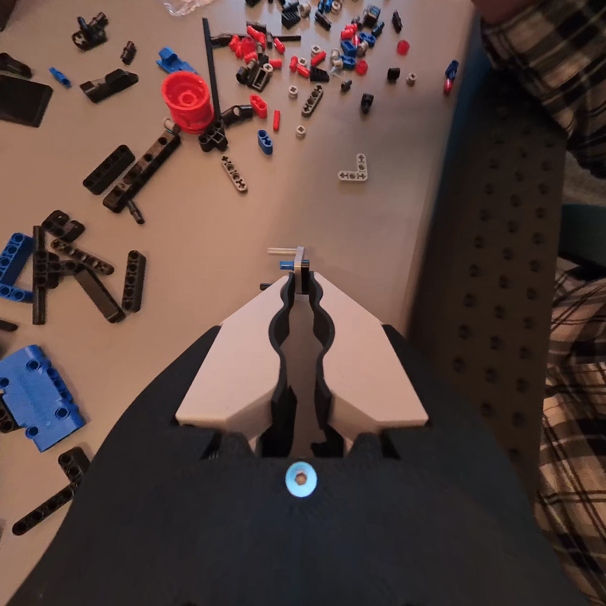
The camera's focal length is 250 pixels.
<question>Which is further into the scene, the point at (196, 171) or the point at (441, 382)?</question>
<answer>point at (196, 171)</answer>
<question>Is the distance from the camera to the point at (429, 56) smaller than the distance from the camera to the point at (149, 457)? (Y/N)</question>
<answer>N</answer>
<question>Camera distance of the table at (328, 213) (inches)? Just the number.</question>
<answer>7.6</answer>
